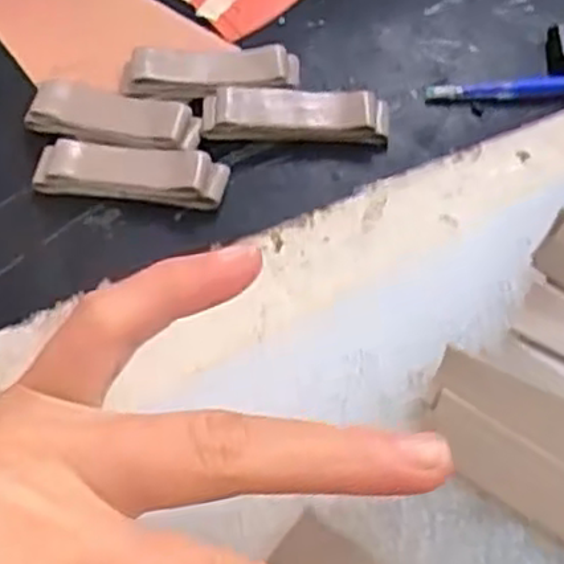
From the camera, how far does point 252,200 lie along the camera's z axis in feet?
1.015

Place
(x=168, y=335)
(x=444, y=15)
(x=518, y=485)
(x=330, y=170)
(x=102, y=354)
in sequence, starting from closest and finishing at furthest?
(x=102, y=354), (x=518, y=485), (x=168, y=335), (x=330, y=170), (x=444, y=15)

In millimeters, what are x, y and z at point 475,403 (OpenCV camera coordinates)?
(46, 29, 210)

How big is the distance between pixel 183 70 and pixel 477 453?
0.182 meters

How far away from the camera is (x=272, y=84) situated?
317 millimetres

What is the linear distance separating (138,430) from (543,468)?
0.094 meters

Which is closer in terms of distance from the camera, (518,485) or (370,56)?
(518,485)

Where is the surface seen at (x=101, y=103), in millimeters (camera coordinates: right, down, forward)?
(-66, -65, 322)

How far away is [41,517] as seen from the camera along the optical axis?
0.157 m

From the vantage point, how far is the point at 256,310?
25.6cm

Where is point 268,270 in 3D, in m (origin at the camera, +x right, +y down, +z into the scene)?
(-0.004, -0.003, 0.263)

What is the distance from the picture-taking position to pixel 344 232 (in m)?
0.269

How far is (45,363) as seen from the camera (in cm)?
18.4

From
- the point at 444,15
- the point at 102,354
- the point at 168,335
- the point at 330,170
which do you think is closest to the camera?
the point at 102,354

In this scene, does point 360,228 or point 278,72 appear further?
point 278,72

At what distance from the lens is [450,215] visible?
0.886ft

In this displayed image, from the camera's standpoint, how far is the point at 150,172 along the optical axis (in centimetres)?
30.5

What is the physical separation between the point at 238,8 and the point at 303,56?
42 millimetres

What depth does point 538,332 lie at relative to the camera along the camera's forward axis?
22.2 centimetres

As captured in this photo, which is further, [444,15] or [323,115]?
[444,15]

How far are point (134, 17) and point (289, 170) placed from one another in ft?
0.315

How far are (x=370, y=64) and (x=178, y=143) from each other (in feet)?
0.269

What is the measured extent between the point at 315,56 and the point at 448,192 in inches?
3.61
